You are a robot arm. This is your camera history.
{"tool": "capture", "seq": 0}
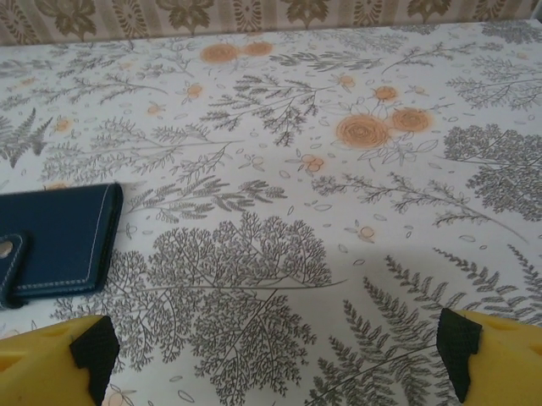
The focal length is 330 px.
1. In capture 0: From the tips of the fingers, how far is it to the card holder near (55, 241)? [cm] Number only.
16.3
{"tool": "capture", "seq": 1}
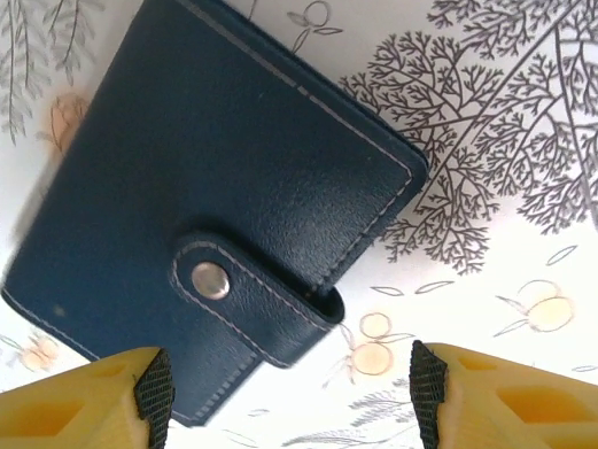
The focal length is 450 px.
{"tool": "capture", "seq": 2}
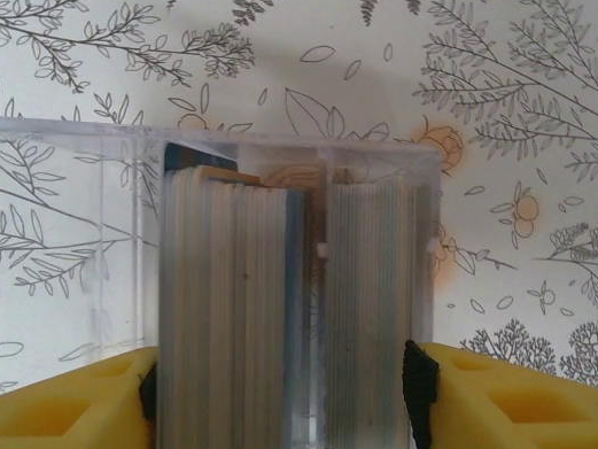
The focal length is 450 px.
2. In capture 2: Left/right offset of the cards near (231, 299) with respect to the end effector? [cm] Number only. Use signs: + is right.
-1.1
